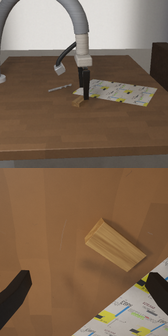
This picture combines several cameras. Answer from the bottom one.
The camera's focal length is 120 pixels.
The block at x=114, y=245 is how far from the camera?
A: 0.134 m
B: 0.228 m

A: 0.134 m

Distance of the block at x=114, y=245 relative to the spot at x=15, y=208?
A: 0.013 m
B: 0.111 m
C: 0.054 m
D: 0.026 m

B: 0.111 m

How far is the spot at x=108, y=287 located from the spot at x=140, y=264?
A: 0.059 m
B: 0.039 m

A: 0.059 m

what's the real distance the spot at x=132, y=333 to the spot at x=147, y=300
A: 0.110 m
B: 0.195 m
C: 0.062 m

A: 0.110 m

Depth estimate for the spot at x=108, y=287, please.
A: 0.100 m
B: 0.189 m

B: 0.189 m

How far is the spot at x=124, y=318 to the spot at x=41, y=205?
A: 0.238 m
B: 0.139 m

A: 0.238 m

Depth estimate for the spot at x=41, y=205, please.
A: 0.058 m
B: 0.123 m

B: 0.123 m

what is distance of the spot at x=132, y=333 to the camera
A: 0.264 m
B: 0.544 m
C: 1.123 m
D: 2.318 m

A: 0.264 m

